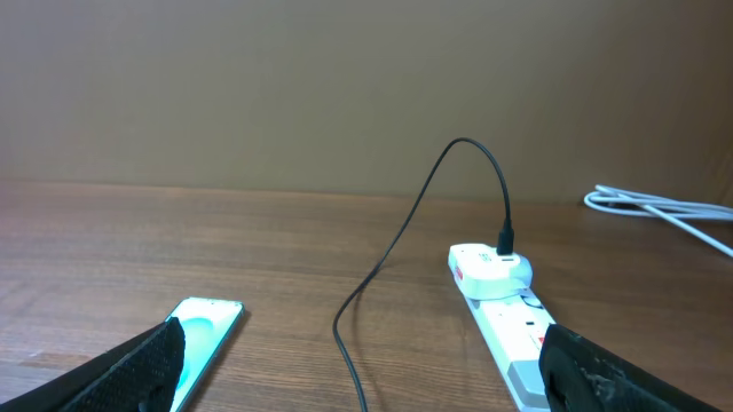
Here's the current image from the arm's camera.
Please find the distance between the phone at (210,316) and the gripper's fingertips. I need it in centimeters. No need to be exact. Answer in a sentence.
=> The gap from the gripper tips to the phone at (210,316) is around 31 centimeters.
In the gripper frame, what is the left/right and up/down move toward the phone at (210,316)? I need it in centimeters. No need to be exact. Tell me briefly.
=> It's 15 centimeters left and 17 centimeters down.
